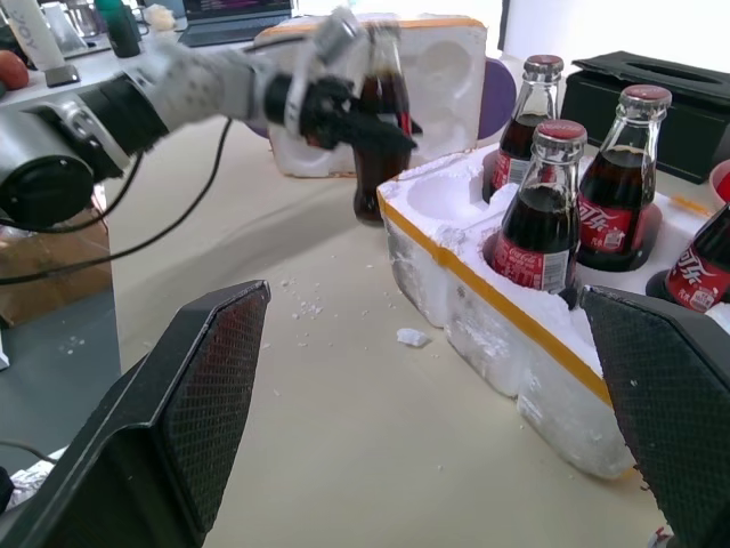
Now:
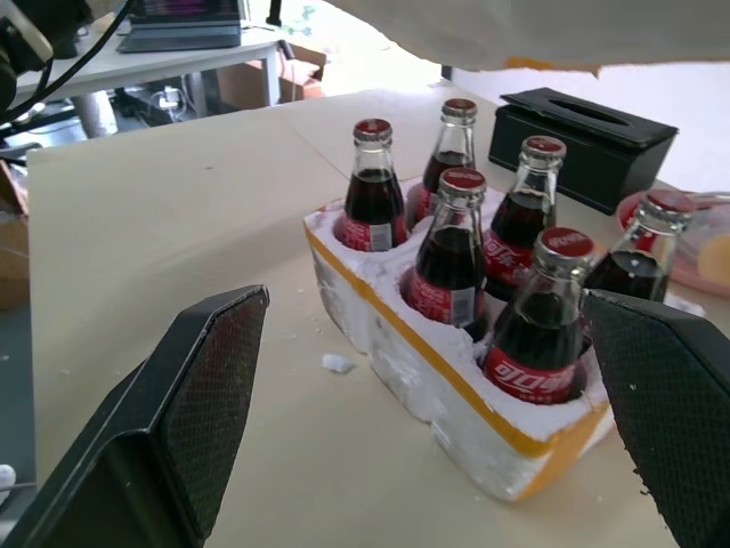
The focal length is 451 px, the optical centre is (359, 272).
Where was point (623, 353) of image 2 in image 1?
on the gripper
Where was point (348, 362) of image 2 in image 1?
[424, 336]
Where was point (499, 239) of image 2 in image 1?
[589, 201]
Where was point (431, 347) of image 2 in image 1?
[525, 313]
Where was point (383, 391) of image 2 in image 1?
[463, 365]
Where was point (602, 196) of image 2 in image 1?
[691, 164]
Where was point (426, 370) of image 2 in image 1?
[516, 339]
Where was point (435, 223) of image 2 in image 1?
[525, 181]
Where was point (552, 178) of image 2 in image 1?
[654, 131]
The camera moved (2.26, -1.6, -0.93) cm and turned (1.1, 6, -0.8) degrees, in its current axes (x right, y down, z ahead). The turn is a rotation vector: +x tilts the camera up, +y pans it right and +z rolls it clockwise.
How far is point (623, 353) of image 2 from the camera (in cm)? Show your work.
Match in image 1: it moves with the camera, so can't triangulate
Depth ≈ 8.6 cm
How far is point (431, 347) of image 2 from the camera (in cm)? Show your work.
Match in image 1: (525, 313)
Lens distortion: small
With the camera's turn undone = (525, 313) rotated by (-1.1, -6, 0.8) degrees = (473, 322)
Shift in x = 473 - 431 = 42 px
Pixels from centre = 473 - 359 = 114 px
Depth = (focal length × move right - pixels from centre × move ahead) / shift = (451 × 2.26 - 114 × (-0.93)) / 42 = (1019.26 - (-106.02)) / 42 = 1125.28 / 42 = 26.8 cm
